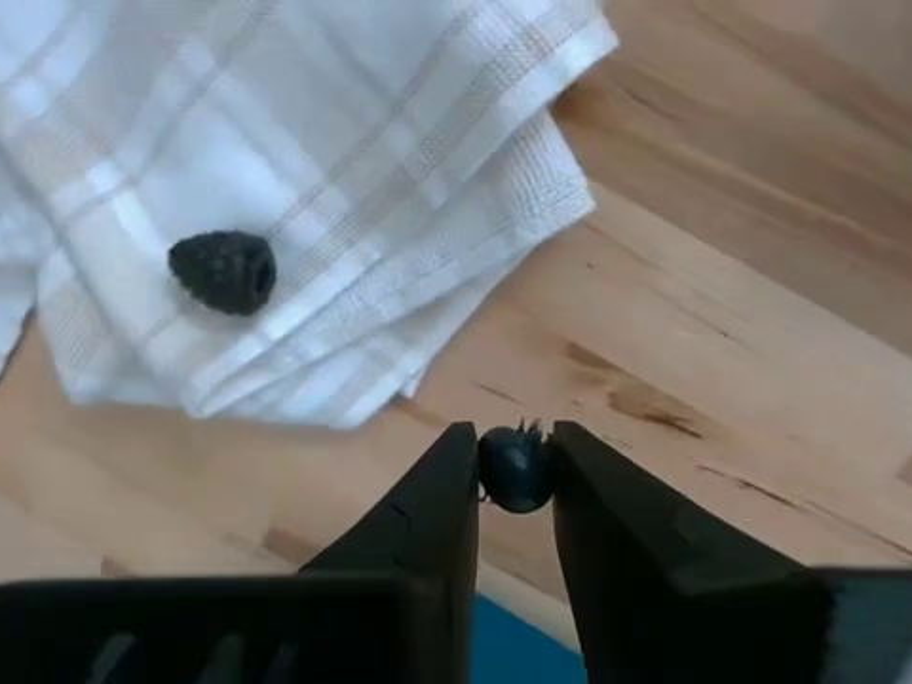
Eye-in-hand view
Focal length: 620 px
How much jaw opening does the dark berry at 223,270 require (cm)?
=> 2.6 cm
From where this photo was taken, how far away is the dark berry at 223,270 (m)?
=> 0.156 m
